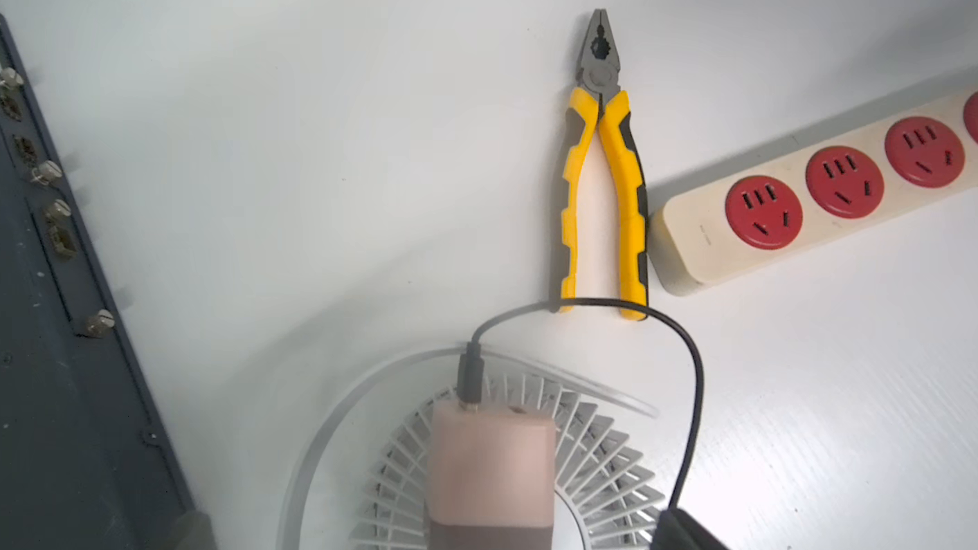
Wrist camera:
Would a block dropped immediately to the image-left of the pink plug crowd the space between the pink plug and the strip?
Answer:
No.
Measuring how far the pink plug is from the strip, with the tape's end hooked on the strip, which way does the tape run across the photo: left or right?
Answer:
Left.
In a depth map coloured red for near and blue for far, would the strip be bluer than the pink plug?
Answer:
Yes.
If a flash went off at the camera, which object would its light reach first, the strip or the pink plug?
Answer:
The pink plug.
